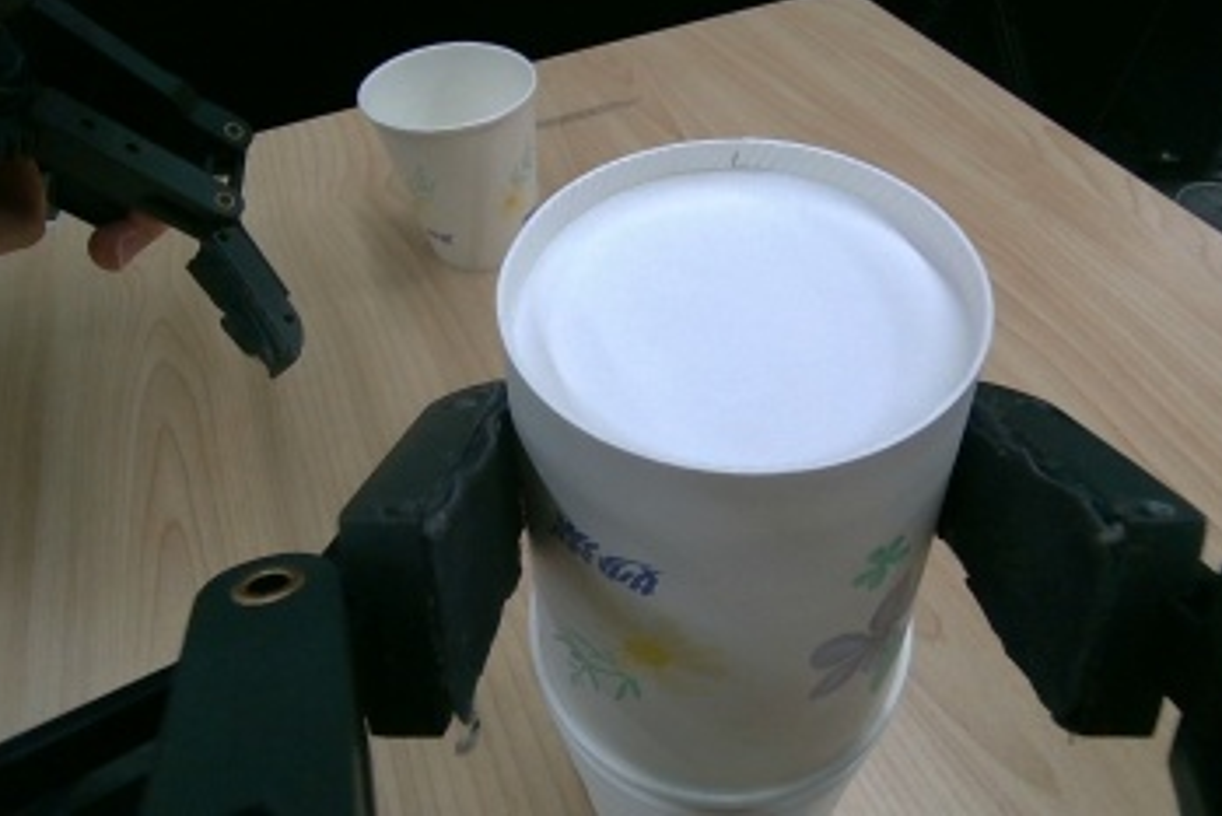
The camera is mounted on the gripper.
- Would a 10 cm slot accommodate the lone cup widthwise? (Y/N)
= Y.
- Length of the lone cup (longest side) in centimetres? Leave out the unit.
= 9.5
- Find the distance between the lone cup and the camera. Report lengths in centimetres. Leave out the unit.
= 29.6
